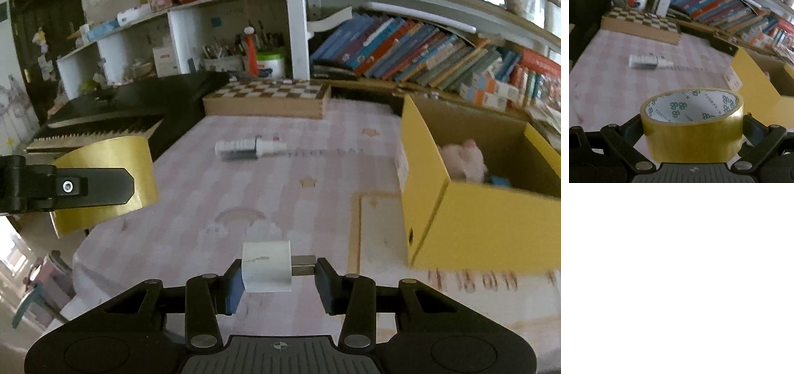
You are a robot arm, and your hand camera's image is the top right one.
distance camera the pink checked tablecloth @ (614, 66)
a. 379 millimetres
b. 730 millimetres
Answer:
a
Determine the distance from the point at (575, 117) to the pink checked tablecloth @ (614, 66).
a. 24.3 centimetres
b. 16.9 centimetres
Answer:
b
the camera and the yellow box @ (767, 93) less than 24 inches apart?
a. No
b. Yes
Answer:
b
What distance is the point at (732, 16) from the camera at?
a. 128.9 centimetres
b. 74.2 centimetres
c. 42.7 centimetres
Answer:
b
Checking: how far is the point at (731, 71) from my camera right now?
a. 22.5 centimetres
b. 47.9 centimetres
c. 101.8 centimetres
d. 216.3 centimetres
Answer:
b
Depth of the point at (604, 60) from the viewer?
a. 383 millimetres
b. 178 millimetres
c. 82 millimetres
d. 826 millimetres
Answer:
a
